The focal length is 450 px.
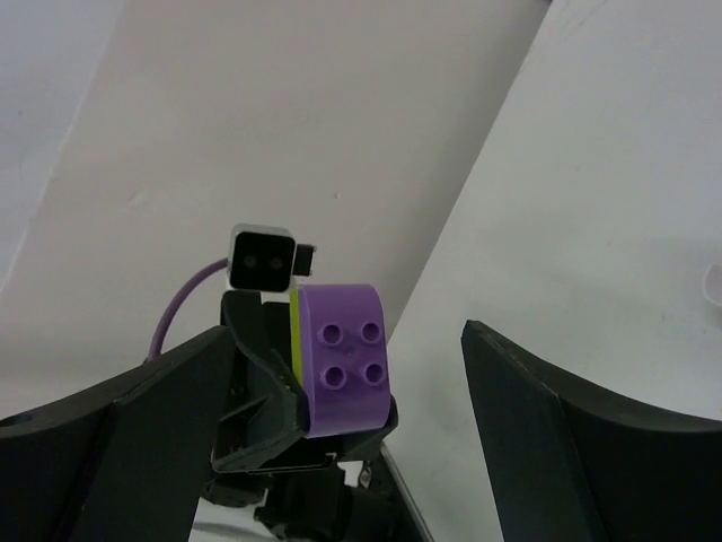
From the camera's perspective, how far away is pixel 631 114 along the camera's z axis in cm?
41.9

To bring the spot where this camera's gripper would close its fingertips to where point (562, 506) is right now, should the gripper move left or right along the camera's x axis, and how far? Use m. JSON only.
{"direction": "right", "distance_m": 0.039}

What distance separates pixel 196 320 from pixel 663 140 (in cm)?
64.3

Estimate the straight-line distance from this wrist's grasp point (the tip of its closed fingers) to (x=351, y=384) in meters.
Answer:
0.033

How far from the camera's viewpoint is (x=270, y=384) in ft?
0.662

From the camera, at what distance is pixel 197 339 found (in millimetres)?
128

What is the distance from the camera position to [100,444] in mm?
75

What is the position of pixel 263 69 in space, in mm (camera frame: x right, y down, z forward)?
(-148, -303, 655)

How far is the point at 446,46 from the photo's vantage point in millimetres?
716

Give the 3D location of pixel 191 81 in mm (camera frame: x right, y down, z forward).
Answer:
(-247, -276, 635)

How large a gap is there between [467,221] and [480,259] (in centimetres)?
9.2

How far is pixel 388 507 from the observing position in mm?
481

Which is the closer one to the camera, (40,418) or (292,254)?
(40,418)

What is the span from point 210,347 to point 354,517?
0.409 m

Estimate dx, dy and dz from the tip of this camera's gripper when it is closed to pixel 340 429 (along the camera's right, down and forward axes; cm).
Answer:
(-0.4, 4.3, 2.8)

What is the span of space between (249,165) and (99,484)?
649 millimetres

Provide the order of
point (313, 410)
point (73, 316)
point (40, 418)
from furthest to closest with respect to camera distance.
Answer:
point (73, 316), point (313, 410), point (40, 418)

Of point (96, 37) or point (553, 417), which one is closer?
point (553, 417)

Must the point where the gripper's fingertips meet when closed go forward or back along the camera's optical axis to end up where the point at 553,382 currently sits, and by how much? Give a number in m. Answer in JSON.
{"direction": "back", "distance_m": 0.058}

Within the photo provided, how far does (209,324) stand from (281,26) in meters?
0.466

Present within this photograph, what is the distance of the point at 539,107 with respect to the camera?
22.86 inches

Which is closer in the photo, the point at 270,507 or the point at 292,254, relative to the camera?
the point at 292,254

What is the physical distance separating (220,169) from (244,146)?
0.166ft

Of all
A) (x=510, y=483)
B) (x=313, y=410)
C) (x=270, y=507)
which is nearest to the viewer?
(x=510, y=483)

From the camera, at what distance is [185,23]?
618mm

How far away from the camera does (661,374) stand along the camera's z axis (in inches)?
11.51

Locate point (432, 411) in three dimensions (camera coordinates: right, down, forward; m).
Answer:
(0.082, 0.161, 0.524)
